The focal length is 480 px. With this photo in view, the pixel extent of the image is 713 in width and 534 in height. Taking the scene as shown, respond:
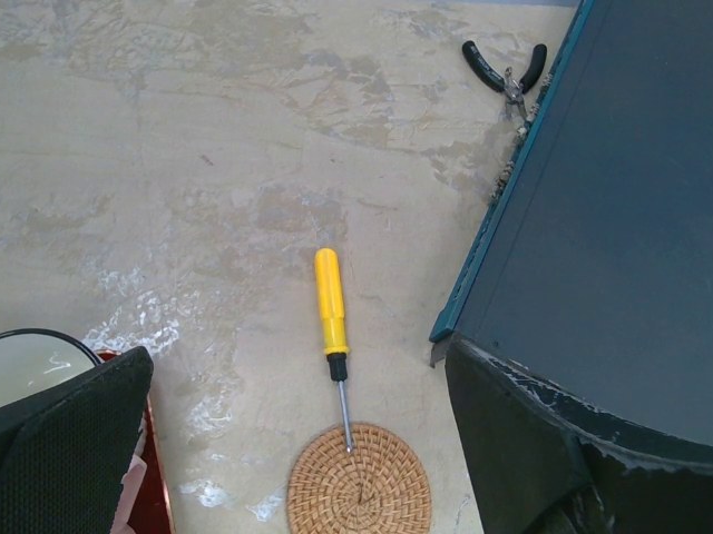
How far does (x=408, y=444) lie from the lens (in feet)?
1.108

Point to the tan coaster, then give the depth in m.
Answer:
[360,484], 0.320 m

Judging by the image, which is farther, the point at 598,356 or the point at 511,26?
the point at 511,26

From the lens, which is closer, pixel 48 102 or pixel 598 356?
pixel 598 356

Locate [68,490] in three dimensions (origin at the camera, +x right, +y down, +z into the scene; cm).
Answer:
(-5.9, 4.6, 9.3)

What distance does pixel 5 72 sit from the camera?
38.7 cm

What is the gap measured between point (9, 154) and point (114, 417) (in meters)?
0.353

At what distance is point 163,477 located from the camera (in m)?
0.296

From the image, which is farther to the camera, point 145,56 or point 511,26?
point 511,26

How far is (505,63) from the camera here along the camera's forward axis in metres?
0.478

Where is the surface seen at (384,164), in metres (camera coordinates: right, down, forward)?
(0.024, -0.089, 0.416)

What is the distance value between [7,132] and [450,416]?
413mm

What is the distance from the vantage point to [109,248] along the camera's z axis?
35.0 cm

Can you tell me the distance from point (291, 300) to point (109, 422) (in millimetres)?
248

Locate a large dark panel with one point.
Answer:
[650, 200]

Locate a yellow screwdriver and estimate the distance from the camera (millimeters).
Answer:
(331, 300), 349 millimeters

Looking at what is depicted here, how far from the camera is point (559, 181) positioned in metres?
0.385

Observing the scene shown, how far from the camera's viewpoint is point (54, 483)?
0.088m

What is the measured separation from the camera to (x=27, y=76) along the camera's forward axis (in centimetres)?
38.9

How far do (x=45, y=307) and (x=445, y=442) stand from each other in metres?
0.302
